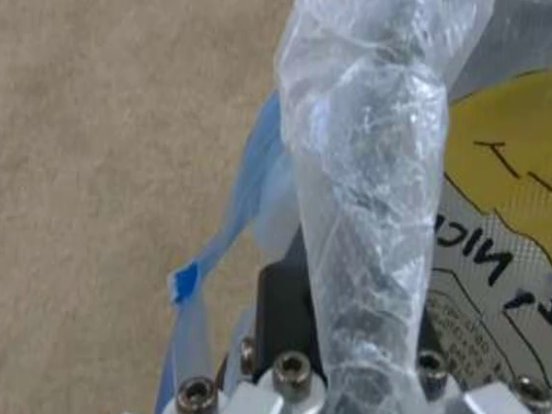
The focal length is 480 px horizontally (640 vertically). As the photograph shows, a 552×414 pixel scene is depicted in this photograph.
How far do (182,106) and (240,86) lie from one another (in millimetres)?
83

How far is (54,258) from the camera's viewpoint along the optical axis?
484mm

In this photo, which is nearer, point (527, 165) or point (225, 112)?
point (527, 165)

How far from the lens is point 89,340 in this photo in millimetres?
447

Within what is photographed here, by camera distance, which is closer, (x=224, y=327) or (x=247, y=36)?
(x=224, y=327)

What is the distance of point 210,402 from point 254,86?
0.57m

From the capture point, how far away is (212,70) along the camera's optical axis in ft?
2.13

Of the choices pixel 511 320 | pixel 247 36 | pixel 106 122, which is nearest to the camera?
pixel 511 320

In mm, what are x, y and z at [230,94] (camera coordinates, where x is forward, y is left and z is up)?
(634, 58, 110)

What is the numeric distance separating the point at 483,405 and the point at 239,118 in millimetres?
550

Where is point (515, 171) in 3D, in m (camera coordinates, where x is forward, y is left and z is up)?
(0.211, -0.108, 0.012)

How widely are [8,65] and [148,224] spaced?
0.26 metres

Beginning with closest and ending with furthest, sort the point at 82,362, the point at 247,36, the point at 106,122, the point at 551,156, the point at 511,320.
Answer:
the point at 551,156 < the point at 511,320 < the point at 82,362 < the point at 106,122 < the point at 247,36

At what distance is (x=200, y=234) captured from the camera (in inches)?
20.50

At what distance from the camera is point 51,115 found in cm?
57.6

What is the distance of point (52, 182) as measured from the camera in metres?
0.53

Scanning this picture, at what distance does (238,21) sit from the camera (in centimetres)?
70.8

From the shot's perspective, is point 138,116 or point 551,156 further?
point 138,116

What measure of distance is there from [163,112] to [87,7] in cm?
18.6

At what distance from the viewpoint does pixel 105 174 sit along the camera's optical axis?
54.4 centimetres

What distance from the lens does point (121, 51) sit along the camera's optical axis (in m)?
0.64

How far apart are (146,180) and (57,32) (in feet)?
0.75

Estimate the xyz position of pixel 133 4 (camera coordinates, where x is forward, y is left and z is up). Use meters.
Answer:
(0.694, 0.200, 0.215)
